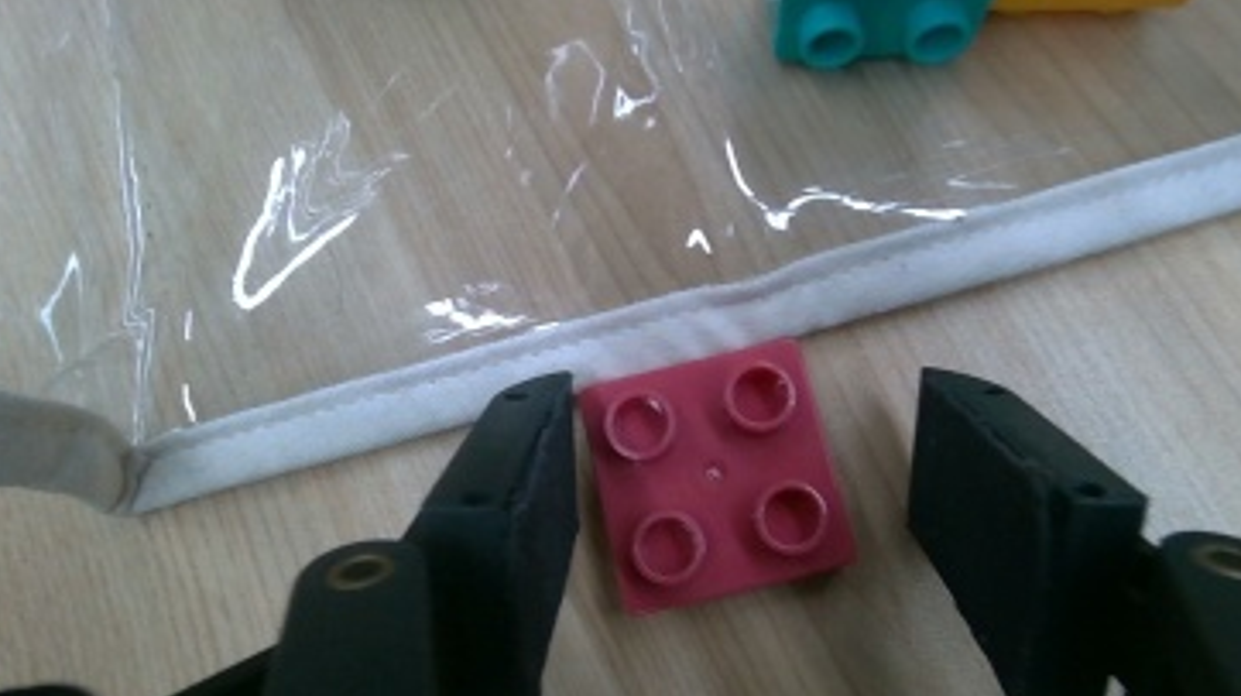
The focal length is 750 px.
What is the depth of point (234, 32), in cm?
12.7
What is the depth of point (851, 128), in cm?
12.0
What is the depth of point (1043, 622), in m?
0.068
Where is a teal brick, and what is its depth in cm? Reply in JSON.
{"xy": [862, 8], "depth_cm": 10.7}
